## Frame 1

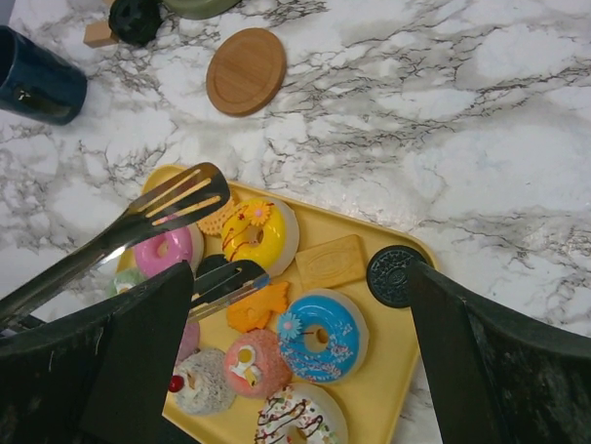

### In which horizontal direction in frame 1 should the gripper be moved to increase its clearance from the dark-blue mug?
Right

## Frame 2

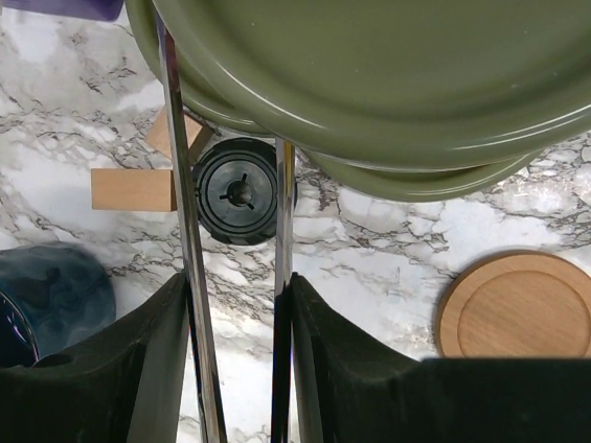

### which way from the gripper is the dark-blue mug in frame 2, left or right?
Left

